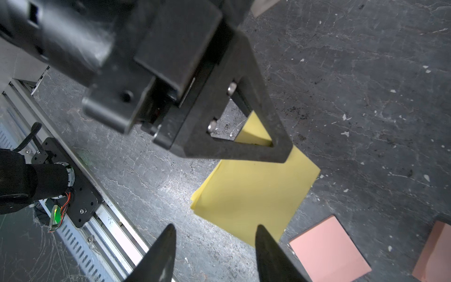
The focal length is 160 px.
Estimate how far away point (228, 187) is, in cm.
11.0
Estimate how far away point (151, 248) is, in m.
0.075
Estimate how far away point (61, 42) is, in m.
0.061
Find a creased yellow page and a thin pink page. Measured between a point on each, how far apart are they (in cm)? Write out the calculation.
Creased yellow page: at (249, 194), depth ~ 11.3 cm
Thin pink page: at (328, 254), depth ~ 23.2 cm
Difference in the image plane ~ 18.4 cm
Depth difference = 23.2 - 11.3 = 11.9 cm
Distance = sqrt(difference in the image plane**2 + depth difference**2) = sqrt(18.4**2 + 11.9**2) = 21.9 cm
